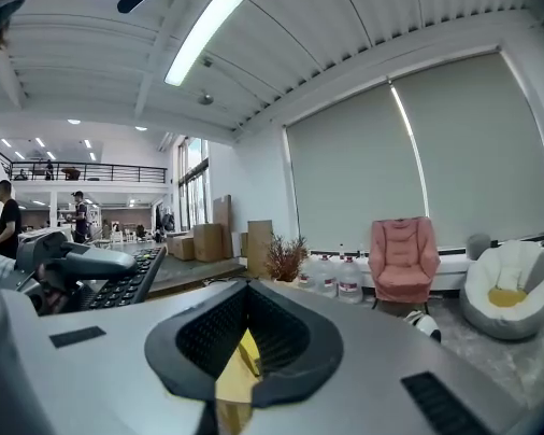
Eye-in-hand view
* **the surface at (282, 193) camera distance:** 8.4 ft
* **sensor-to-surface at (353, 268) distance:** 5.8 ft
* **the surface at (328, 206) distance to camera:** 7.4 ft
